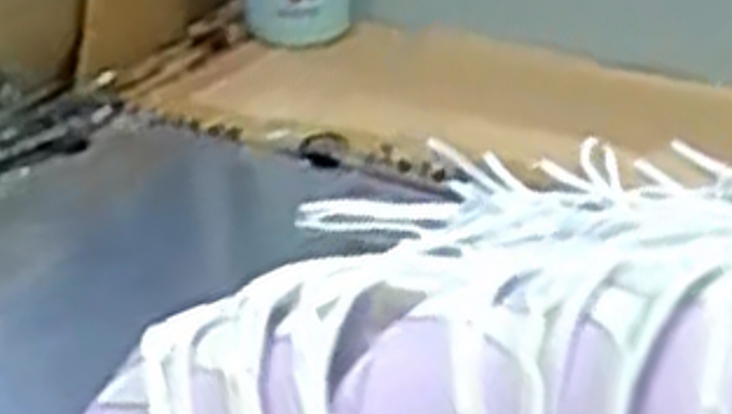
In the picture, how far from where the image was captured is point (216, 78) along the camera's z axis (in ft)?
3.88

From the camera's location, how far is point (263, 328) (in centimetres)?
62.6

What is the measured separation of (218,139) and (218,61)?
0.15 metres

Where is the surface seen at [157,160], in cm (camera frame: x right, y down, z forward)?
(-14.4, -3.3, 108.7)

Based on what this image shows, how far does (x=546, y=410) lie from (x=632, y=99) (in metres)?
0.56

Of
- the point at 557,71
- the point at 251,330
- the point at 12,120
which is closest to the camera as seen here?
the point at 251,330

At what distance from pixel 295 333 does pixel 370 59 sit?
1.992ft

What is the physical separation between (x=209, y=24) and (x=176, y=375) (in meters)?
0.67

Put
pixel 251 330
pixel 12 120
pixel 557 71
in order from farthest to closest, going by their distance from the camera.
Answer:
pixel 557 71, pixel 12 120, pixel 251 330

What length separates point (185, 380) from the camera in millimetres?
600

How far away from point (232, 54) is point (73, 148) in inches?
7.61

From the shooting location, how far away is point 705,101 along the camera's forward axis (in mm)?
1091

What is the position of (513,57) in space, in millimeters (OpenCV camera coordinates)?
(109, -111, 1160)

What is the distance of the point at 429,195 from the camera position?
0.97 metres

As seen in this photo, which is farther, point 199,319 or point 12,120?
point 12,120

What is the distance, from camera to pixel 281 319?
0.63 m

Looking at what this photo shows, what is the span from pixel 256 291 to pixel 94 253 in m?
0.41

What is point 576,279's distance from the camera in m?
0.62

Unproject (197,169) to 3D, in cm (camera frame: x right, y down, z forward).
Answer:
(-11.5, -2.6, 107.5)

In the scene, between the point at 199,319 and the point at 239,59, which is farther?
the point at 239,59

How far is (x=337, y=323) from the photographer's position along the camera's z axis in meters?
0.64

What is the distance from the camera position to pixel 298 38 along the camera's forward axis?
3.959 feet
